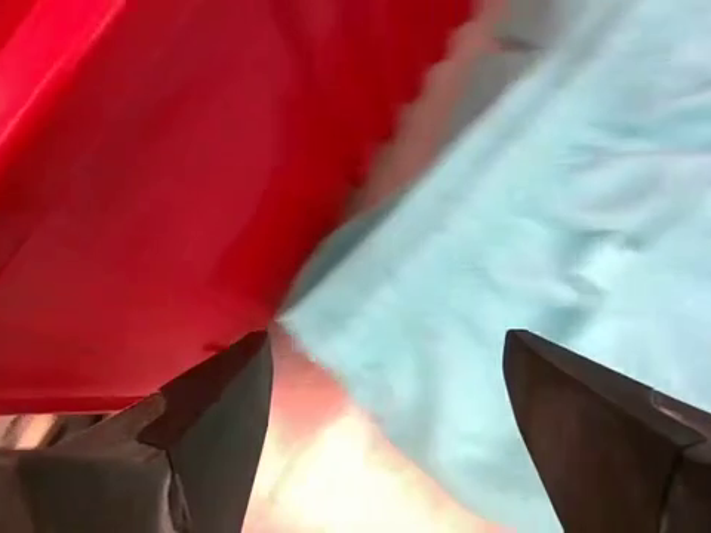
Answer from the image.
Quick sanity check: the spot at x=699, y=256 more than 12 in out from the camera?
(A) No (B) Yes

(A)

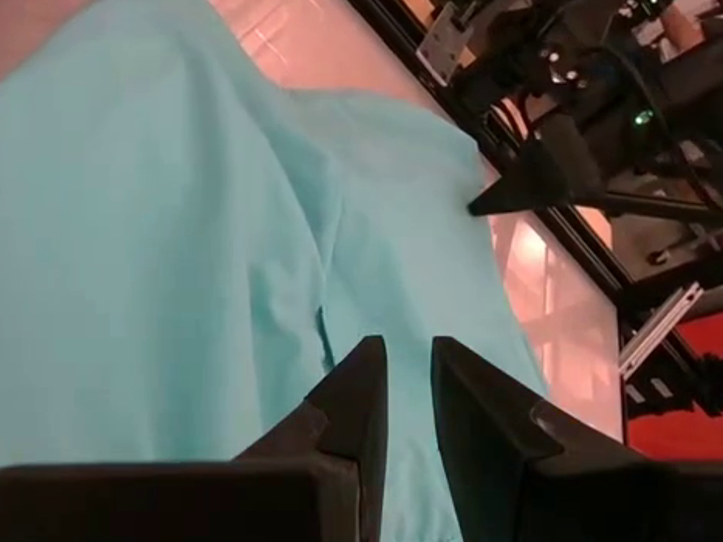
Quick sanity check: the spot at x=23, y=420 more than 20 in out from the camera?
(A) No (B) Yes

(A)

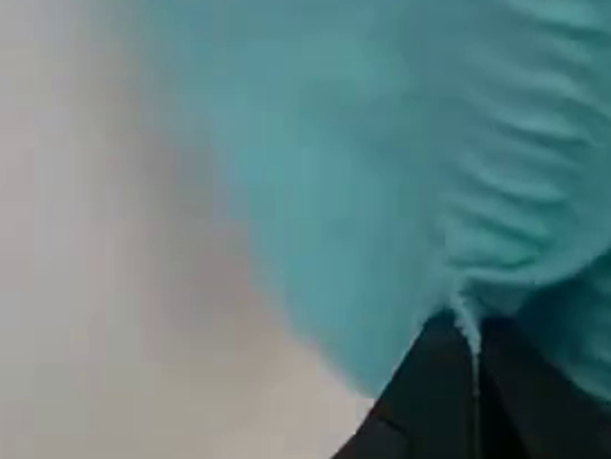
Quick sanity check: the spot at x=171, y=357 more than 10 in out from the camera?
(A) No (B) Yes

(B)

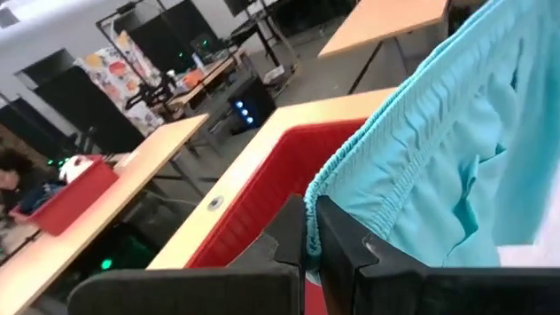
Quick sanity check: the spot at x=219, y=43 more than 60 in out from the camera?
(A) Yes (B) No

(A)

